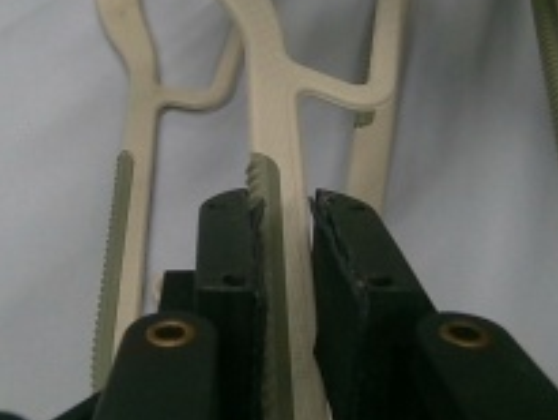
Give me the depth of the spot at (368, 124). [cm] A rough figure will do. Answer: 20 cm
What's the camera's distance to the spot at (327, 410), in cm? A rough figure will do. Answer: 8 cm
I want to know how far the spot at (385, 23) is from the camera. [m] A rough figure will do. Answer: 0.21 m
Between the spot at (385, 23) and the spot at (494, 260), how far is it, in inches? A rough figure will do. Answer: 4 in
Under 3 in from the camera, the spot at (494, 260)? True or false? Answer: false
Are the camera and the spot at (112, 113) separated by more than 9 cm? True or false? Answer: true
